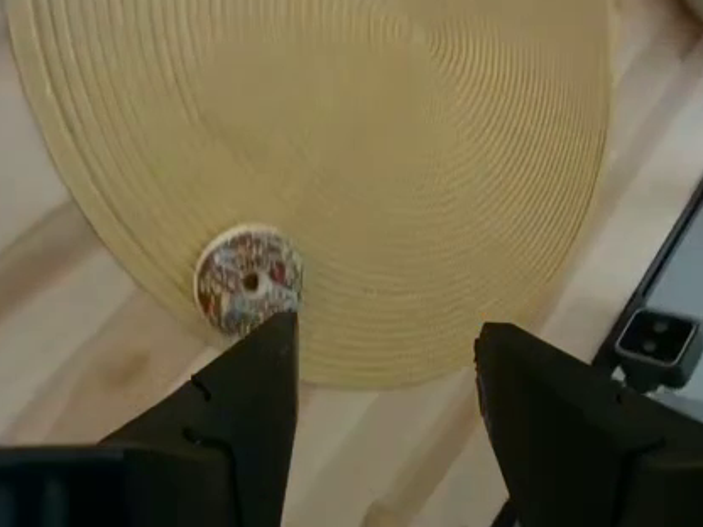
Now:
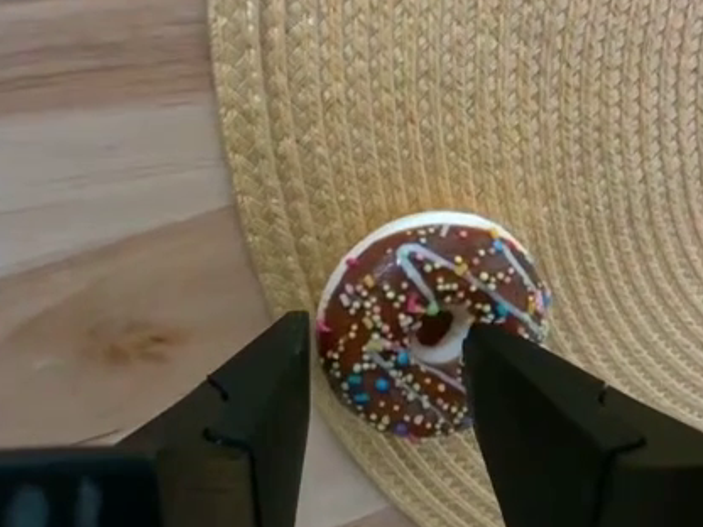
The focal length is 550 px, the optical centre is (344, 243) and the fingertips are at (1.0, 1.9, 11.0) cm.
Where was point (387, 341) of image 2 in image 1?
[229, 296]
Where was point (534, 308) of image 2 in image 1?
[284, 254]
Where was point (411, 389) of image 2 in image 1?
[254, 316]
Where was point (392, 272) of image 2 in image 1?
[216, 268]
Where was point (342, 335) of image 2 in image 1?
[213, 309]
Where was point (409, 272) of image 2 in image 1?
[223, 265]
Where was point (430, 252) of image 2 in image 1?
[227, 252]
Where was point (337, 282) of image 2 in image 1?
[198, 290]
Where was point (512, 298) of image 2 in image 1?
[273, 254]
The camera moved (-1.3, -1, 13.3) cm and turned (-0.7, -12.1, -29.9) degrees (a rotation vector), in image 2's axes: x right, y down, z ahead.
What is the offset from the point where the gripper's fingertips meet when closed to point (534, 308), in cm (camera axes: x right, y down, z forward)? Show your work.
In image 1: (284, 254)
Lens distortion: small
With the camera's turn undone = (284, 254) rotated by (0.7, 12.1, 29.9) degrees = (400, 246)
Parallax in x = 400 - 534 = -134 px
Pixels from centre = 400 - 344 = 56 px
Depth = (focal length * move right - pixels from centre * move ahead) / parallax = (550 * (-1.3) - 56 * 13.3) / (-134) = (-715 - 744.8) / (-134) = -1459.8 / (-134) = 10.9 cm
Right of the camera = (x - centre x) * depth / focal length = (534 - 344) * 10.9 / 550 = 3.8 cm
Down from the camera = (y - centre y) * depth / focal length = (308 - 243) * 10.9 / 550 = 1.3 cm
From the fingertips = (right, down, depth) - fingertips = (3.8, 1.3, 10.9) - (1.0, 1.9, 11.0) = (2.8, -0.6, -0.1) cm
Would the fingertips close on that exact spot? maybe
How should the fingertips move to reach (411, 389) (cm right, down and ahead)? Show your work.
In image 1: (254, 316)
Lens distortion: small
With the camera's turn undone = (254, 316) rotated by (0.7, 12.1, 29.9) degrees = (344, 284)
Parallax in y = 284 - 389 = -105 px
Pixels from centre = 284 - 243 = 41 px
Depth = (focal length * move down - pixels from centre * move ahead) / parallax = (550 * (-1) - 41 * 13.3) / (-105) = (-550 - 545.3) / (-105) = -1095.3 / (-105) = 10.4 cm
Right of the camera = (x - centre x) * depth / focal length = (411 - 344) * 10.4 / 550 = 1.3 cm
Down from the camera = (y - centre y) * depth / focal length = (389 - 243) * 10.4 / 550 = 2.8 cm
From the fingertips = (right, down, depth) - fingertips = (1.3, 2.8, 10.4) - (1.0, 1.9, 11.0) = (0.3, 0.9, -0.6) cm
Would the fingertips close on that exact spot? yes
